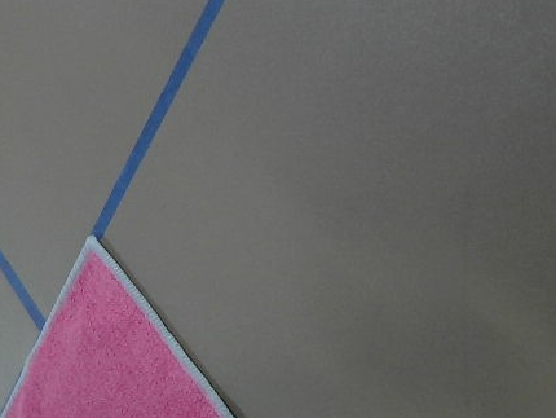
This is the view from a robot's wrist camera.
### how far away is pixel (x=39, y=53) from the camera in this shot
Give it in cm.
40.5

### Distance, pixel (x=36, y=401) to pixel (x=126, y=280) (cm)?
12.2

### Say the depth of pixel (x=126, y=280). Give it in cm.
34.4

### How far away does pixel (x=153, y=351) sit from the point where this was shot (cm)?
32.8

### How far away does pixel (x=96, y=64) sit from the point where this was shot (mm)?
368

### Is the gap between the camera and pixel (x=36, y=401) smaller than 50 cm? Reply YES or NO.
YES

